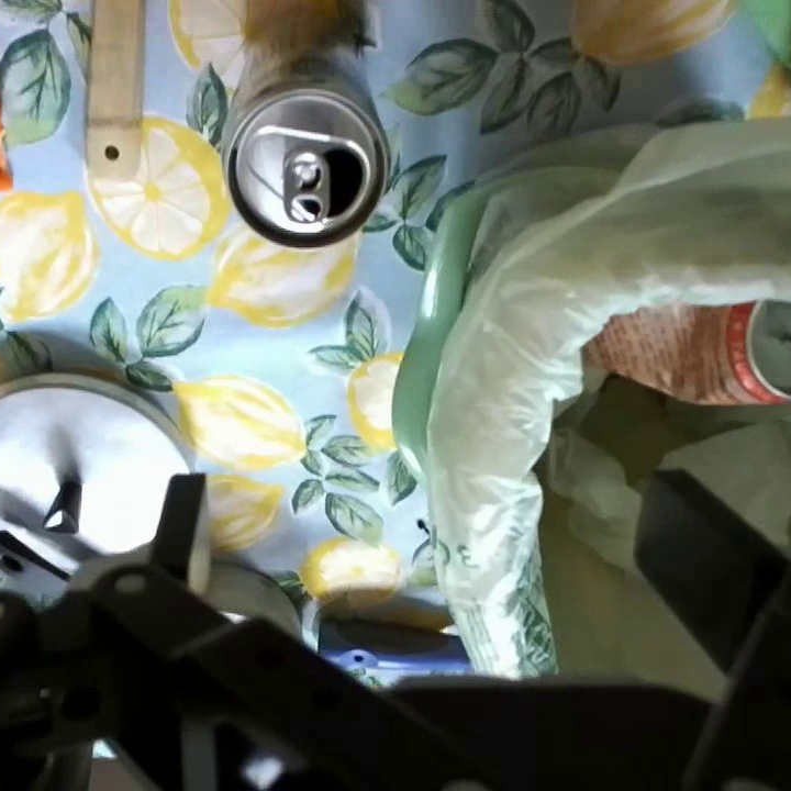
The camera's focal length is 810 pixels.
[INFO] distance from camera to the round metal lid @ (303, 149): 26 centimeters
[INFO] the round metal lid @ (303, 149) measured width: 5 centimeters
